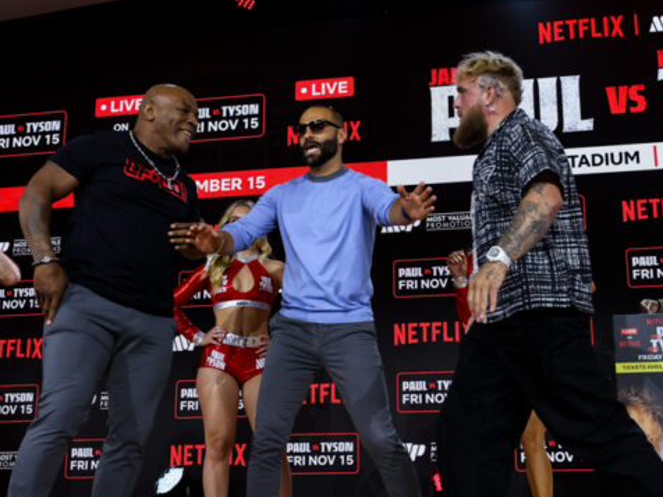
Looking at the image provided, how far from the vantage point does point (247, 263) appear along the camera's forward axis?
4.11 meters

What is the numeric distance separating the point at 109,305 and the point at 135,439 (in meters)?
0.47

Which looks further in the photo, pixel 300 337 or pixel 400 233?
pixel 400 233

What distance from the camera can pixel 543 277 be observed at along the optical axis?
8.08 ft

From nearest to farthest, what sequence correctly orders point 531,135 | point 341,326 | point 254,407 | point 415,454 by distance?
point 531,135
point 341,326
point 254,407
point 415,454

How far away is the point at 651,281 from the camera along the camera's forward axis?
5322mm

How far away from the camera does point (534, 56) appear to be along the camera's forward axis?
5.85 m

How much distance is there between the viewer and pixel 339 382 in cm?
307

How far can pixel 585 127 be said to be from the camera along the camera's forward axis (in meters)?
5.64

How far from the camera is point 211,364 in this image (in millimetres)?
3862

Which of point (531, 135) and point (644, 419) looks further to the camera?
point (644, 419)

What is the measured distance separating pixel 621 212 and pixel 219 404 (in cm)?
311

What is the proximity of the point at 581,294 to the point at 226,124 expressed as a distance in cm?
415

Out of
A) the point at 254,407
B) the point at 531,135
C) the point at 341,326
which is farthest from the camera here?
the point at 254,407

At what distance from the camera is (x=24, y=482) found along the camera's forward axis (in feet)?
8.21

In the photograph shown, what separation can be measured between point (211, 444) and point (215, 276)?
2.75ft

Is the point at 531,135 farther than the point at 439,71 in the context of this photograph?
No

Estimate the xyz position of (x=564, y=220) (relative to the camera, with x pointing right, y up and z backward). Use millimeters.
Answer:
(730, 87, -2555)

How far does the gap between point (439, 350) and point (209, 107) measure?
2.52 meters

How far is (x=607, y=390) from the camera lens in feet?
7.72

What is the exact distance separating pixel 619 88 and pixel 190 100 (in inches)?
143

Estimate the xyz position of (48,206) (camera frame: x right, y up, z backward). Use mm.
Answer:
(-973, 143, -2838)

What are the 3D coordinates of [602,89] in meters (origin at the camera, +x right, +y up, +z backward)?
(1.88, 1.10, -5.69)
